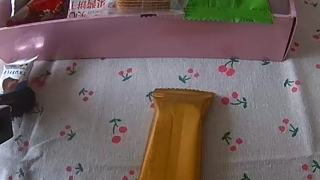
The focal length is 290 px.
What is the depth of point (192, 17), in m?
0.169
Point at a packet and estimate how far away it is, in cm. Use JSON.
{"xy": [14, 78], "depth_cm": 19.2}
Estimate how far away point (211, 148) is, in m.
0.176
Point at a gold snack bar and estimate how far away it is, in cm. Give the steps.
Position in the image: (172, 161)
Edge pixels: (141, 165), (201, 171)
Apparent size = sqrt((201 - 141)^2 + (171 - 165)^2) = 60 px
Real size ≈ 3.4 cm
Depth = focal length * real size / apparent size = 290 * 3.4 / 60 = 16.4 cm
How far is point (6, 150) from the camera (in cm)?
19.9
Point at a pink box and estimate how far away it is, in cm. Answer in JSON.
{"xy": [141, 41], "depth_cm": 20.0}
